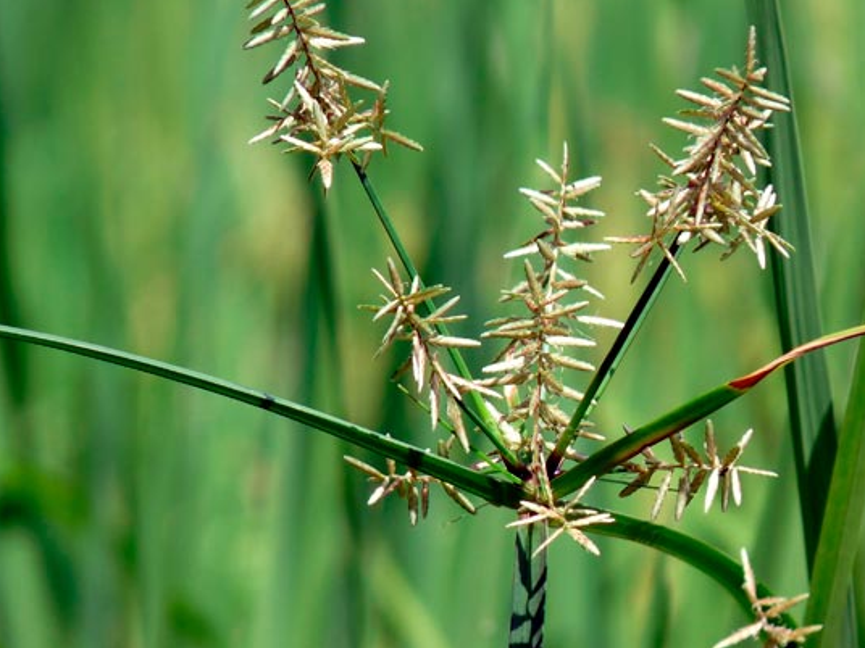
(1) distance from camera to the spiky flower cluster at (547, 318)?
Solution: 22.9 cm
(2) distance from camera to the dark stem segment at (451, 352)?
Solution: 23.5 cm
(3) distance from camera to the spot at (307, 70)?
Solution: 23.9 cm
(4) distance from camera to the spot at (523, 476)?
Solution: 23.3 cm
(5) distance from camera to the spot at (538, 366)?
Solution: 23.1 cm
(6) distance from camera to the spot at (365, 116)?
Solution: 23.7 cm
